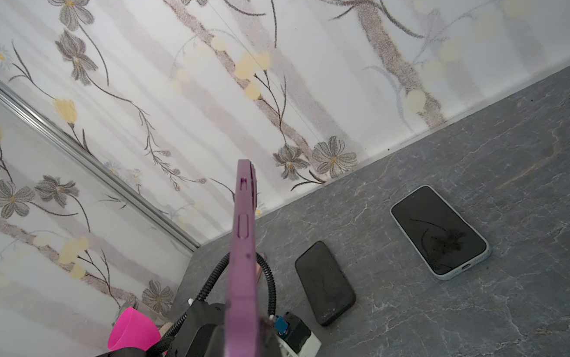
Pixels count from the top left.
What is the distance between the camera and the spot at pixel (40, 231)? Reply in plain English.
I'd estimate 27.2 inches.
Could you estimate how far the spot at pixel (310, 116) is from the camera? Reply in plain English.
Roughly 26.9 inches from the viewpoint.
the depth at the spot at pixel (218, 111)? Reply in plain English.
Its depth is about 27.9 inches.
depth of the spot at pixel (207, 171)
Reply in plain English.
About 32.7 inches.
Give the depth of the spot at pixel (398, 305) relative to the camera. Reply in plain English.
Looks like 17.3 inches.
